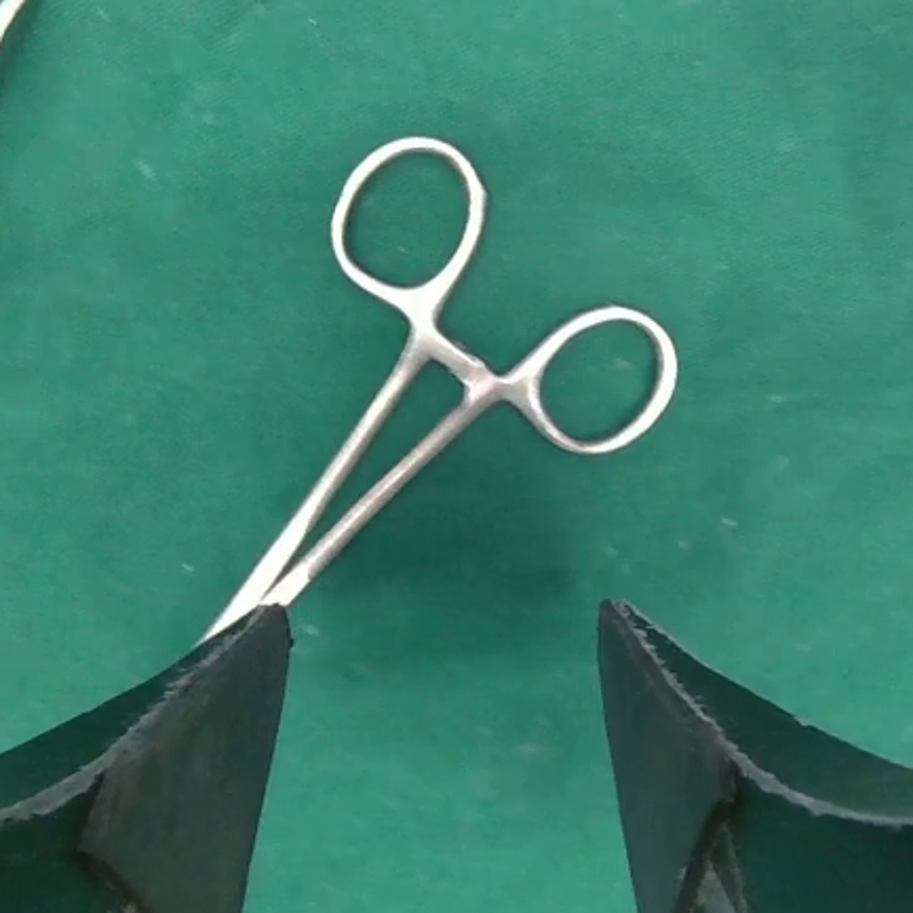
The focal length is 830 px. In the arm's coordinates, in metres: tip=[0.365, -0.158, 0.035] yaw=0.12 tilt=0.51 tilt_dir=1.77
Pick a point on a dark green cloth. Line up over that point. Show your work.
Dark green cloth: pixel (863, 513)
Where the gripper would land: (452, 570)
Error right in the image ~ 0.080 m
Error up in the image ~ 0.013 m
Image right, in the arm's axes = (cos(yaw), sin(yaw)) = (cos(0.12), sin(0.12)) = (0.993, 0.120)
Image up, in the arm's axes = (-sin(yaw), cos(yaw)) = (-0.120, 0.993)
Move = error right * image right + error up * image up = 0.080 * (0.993, 0.120) + 0.013 * (-0.120, 0.993) = (0.078, 0.023) m
New position = tip + move = (0.365, -0.158) + (0.078, 0.023) = (0.443, -0.135) m
Length of the move = sqrt(0.078**2 + 0.023**2) = 0.081 m
Already lined up (within 0.02 m)? 0.081 >= 0.02, so no
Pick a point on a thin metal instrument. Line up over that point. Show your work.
Thin metal instrument: pixel (273, 587)
Where the gripper would land: (452, 570)
Error right in the image ~ -0.037 m
Error up in the image ~ -0.004 m
Image right, in the arm's axes = (cos(yaw), sin(yaw)) = (cos(0.12), sin(0.12)) = (0.993, 0.120)
Image up, in the arm's axes = (-sin(yaw), cos(yaw)) = (-0.120, 0.993)
Move = error right * image right + error up * image up = -0.037 * (0.993, 0.120) + (-0.004) * (-0.120, 0.993) = (-0.036, -0.008) m
New position = tip + move = (0.365, -0.158) + (-0.036, -0.008) = (0.329, -0.166) m
Length of the move = sqrt((-0.036)**2 + (-0.008)**2) = 0.037 m
Already lined up (within 0.02 m)? 0.037 >= 0.02, so no
